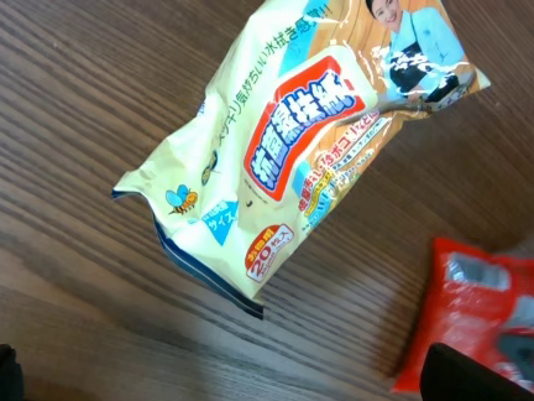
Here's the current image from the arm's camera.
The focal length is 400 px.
1. What does the arm have to do, in the gripper's frame, to bring its fingertips to the yellow snack bag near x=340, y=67?
6.2 cm right; 5.4 cm up; 15.1 cm forward
